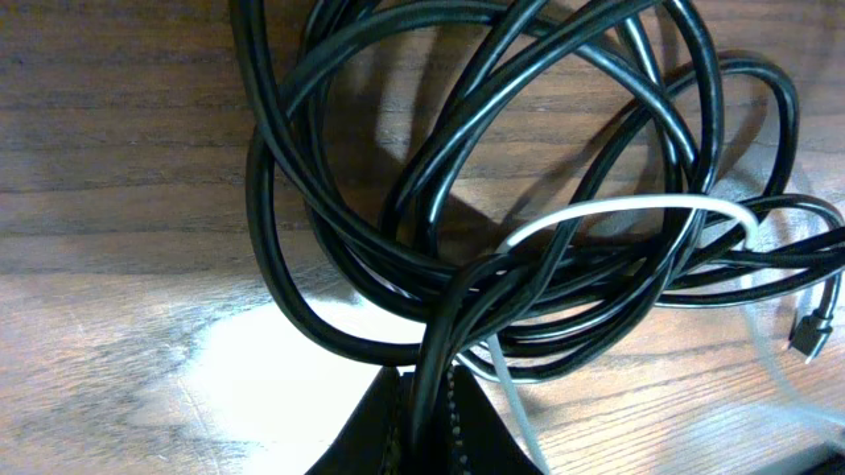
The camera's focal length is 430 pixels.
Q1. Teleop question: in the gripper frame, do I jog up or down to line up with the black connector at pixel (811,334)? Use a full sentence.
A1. For pointing at the black connector at pixel (811,334), the required vertical shift in the gripper's frame is down.

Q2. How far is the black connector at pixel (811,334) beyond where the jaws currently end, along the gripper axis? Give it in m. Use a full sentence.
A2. Depth-wise, along the approach, the black connector at pixel (811,334) lies in front of the fingers by 0.084 m.

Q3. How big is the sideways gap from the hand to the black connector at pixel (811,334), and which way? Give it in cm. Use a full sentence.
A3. The horizontal offset in the image from the tool tip to the black connector at pixel (811,334) is 17.7 cm to the right.

